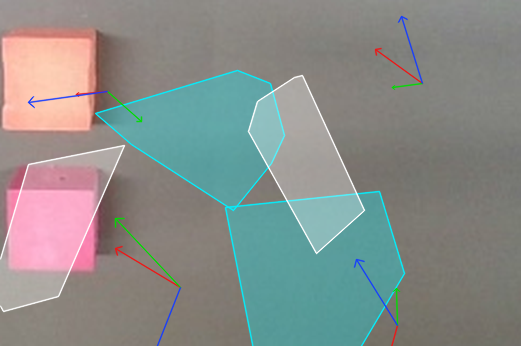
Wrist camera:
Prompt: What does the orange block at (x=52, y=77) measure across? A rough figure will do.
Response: It measures about 6 cm.

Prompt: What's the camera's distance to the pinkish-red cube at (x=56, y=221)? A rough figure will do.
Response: It's roughly 57 cm from the lens.

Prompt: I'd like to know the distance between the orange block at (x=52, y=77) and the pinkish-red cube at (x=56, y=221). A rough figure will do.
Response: Around 10 cm, point to point.

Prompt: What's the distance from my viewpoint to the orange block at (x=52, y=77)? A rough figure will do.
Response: 56 cm.

